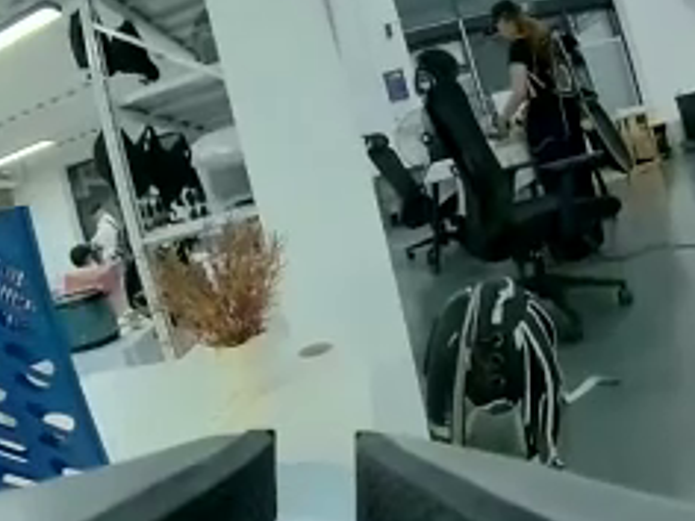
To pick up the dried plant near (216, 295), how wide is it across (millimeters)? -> 176mm
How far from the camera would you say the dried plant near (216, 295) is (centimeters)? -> 58.9cm
